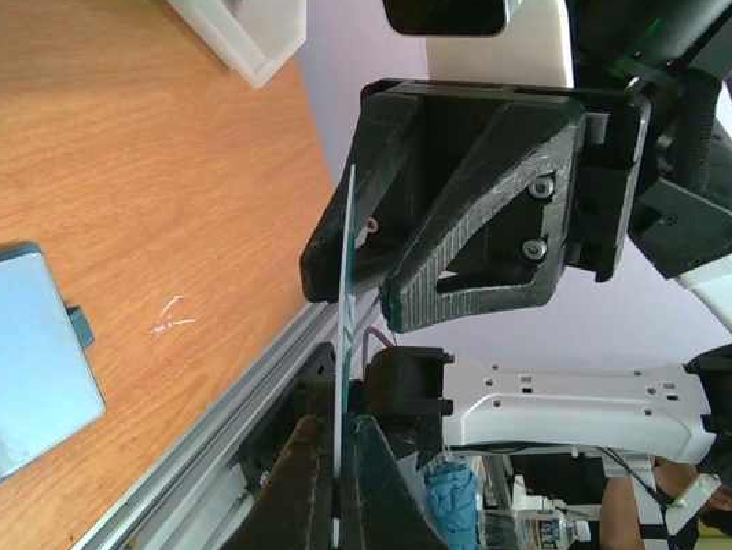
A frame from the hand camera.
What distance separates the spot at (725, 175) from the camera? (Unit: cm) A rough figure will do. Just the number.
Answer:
25
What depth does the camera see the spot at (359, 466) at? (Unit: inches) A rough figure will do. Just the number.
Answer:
3
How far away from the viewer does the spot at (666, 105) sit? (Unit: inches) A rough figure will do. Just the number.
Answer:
9
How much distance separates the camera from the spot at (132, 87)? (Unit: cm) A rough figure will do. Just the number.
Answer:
38
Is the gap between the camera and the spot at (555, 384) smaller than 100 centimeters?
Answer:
Yes.
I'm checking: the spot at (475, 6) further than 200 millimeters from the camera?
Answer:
No.
